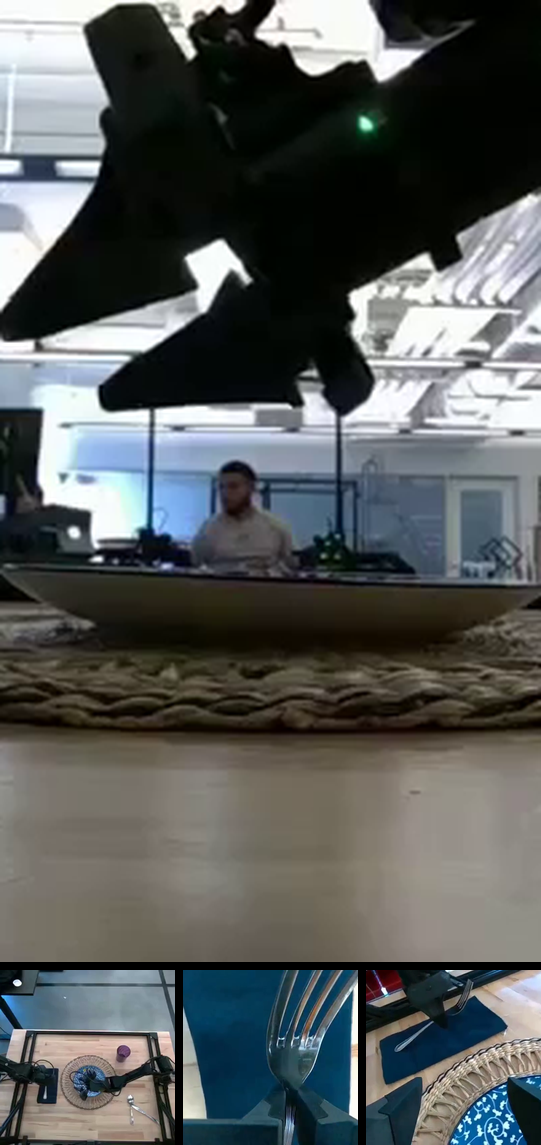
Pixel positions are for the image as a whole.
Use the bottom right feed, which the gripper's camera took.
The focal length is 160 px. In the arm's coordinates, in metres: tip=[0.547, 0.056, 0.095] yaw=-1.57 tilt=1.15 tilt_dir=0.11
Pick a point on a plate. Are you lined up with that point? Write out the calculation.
Plate: pixel (497, 1116)
Going straight down, the gripper lands at: (482, 1130)
Offset right in the image ~ 0.019 m
Offset up in the image ~ 0.015 m
Image right, in the arm's axes = (cos(yaw), sin(yaw)) = (cos(-1.57), sin(-1.57)) = (0.001, -1.000)
Image up, in the arm's axes = (-sin(yaw), cos(yaw)) = (1.000, 0.001)
Move = offset right * image right + offset up * image up = 0.019 * (0.001, -1.000) + 0.015 * (1.000, 0.001) = (0.015, -0.019) m
Target = tip + move = (0.547, 0.056) + (0.015, -0.019) = (0.562, 0.037) m
Length of the move = sqrt(0.015**2 + (-0.019)**2) = 0.024 m
Lined up (within 0.02 m)? 0.024 >= 0.02, so no
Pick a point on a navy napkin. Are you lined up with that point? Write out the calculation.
Navy napkin: pixel (442, 1043)
Going straight down, the gripper lands at: (482, 1130)
Offset right in the image ~ -0.054 m
Offset up in the image ~ 0.166 m
Image right, in the arm's axes = (cos(yaw), sin(yaw)) = (cos(-1.57), sin(-1.57)) = (0.001, -1.000)
Image up, in the arm's axes = (-sin(yaw), cos(yaw)) = (1.000, 0.001)
Move = offset right * image right + offset up * image up = -0.054 * (0.001, -1.000) + 0.166 * (1.000, 0.001) = (0.166, 0.054) m
Target = tip + move = (0.547, 0.056) + (0.166, 0.054) = (0.713, 0.110) m
Length of the move = sqrt(0.166**2 + 0.054**2) = 0.175 m
Lined up (within 0.02 m)? 0.175 >= 0.02, so no
